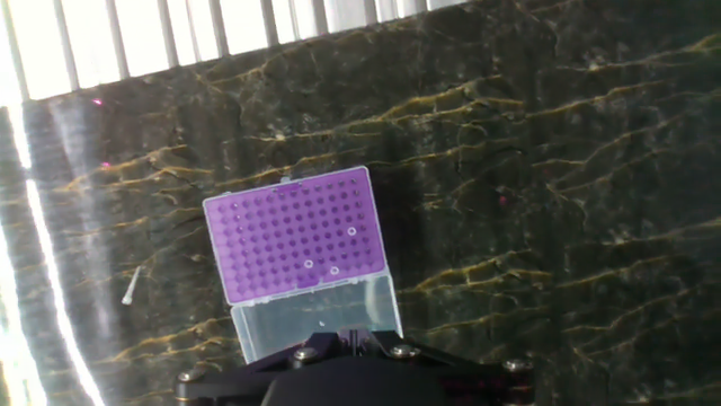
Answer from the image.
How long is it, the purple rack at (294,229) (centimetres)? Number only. 12.2
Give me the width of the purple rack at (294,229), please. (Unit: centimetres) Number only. 8.0
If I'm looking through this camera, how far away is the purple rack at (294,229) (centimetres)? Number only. 37.6
